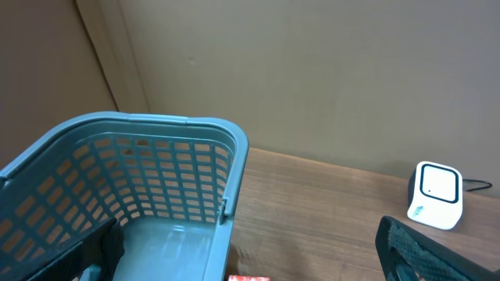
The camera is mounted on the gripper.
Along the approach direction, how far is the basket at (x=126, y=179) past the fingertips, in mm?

325 millimetres

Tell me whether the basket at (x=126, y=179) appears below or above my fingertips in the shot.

above

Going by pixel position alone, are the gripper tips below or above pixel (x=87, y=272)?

above

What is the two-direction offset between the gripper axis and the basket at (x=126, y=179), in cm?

23.6 centimetres left, 20.3 centimetres down

